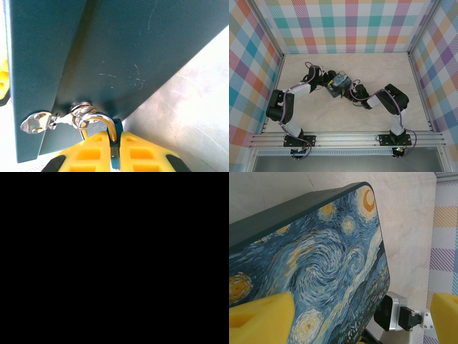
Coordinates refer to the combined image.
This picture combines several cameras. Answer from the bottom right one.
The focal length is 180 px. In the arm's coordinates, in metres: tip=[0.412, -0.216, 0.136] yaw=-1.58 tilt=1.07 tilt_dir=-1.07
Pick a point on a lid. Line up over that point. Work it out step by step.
Lid: pixel (322, 266)
Spot straight below the gripper: (309, 289)
Offset right in the image ≈ 0.011 m
Offset up in the image ≈ 0.014 m
Image right, in the arm's axes = (cos(yaw), sin(yaw)) = (cos(-1.58), sin(-1.58)) = (-0.009, -1.000)
Image up, in the arm's axes = (-sin(yaw), cos(yaw)) = (1.000, -0.009)
Move = offset right × image right + offset up × image up = 0.011 × (-0.009, -1.000) + 0.014 × (1.000, -0.009) = (0.014, -0.011) m
Goal = tip + move = (0.412, -0.216) + (0.014, -0.011) = (0.426, -0.227) m
Length of the move = √(0.014² + (-0.011)²) = 0.018 m
Lined up to begin with (within 0.02 m)? 0.018 < 0.02, so yes
